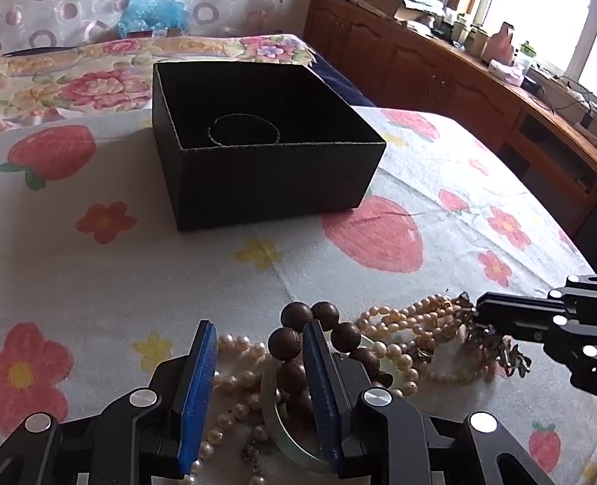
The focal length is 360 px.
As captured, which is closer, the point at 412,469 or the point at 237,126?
the point at 412,469

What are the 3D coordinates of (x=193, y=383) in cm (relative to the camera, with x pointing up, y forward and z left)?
(-3.7, 8.4, 2.7)

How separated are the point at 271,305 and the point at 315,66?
1.27m

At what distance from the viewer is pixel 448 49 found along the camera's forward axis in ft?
4.17

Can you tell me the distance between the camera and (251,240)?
0.682ft

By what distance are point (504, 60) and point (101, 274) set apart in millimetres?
1732

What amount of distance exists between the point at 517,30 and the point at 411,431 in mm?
1831

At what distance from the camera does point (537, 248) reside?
0.29 meters

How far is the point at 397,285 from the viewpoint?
214 millimetres

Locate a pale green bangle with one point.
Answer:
(291, 433)

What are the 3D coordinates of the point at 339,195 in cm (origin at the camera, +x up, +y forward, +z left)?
(3.0, 23.0, -2.7)

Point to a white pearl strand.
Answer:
[224, 479]

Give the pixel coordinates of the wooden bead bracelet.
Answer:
[284,344]

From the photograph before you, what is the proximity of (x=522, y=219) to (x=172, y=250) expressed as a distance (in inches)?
13.28

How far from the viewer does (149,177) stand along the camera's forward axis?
0.22 m

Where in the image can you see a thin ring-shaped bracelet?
(243,130)

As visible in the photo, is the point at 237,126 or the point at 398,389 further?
the point at 237,126

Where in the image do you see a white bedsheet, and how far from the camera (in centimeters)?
(42,289), 14.8 centimeters

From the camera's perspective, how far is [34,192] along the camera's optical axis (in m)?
0.19

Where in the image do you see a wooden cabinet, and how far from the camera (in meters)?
(435,75), 1.356 meters

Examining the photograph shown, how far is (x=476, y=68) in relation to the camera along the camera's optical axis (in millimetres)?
1177

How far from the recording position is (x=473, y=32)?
1409 millimetres

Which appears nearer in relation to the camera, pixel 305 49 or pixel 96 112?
pixel 96 112
